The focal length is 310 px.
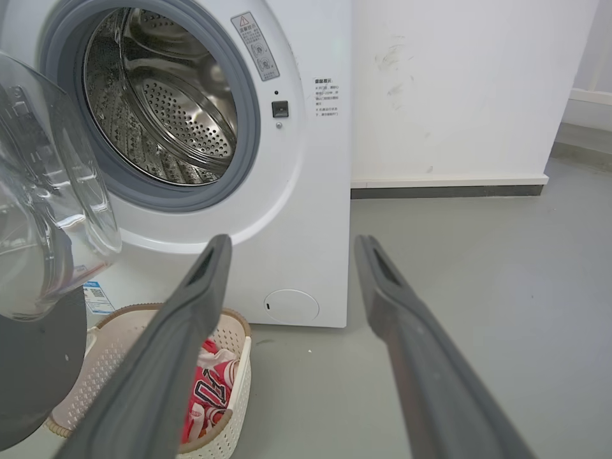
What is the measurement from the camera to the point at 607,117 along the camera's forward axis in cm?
134.5

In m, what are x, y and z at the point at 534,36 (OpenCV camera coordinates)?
(0.608, -0.514, 0.847)

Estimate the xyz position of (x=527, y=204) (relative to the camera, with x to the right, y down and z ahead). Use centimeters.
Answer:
(71.7, -8.0, 105.5)

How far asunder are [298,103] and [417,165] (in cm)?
74.5

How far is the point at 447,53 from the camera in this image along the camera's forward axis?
0.88m

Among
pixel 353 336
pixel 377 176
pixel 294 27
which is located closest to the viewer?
pixel 294 27

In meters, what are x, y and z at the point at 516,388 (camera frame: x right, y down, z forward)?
(0.381, 0.289, 0.586)

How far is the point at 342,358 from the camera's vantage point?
0.65 meters

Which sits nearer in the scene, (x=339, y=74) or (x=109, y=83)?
(x=339, y=74)

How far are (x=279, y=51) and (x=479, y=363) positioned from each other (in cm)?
64.6

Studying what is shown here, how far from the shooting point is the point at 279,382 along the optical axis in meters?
0.61

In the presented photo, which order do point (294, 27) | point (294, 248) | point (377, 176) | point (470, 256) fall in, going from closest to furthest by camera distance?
point (294, 27) < point (294, 248) < point (470, 256) < point (377, 176)

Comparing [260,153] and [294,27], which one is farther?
[260,153]

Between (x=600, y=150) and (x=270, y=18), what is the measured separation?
149.9cm

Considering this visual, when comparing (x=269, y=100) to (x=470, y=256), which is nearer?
(x=269, y=100)

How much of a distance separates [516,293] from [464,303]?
5.17 inches

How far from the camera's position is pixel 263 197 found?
51.6 cm

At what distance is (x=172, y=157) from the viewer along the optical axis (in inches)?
32.53

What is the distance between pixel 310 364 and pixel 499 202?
0.85 metres

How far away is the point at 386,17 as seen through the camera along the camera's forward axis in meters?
0.84

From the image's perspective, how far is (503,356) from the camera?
63.8cm

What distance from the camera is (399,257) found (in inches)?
35.27

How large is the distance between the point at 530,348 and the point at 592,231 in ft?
1.69
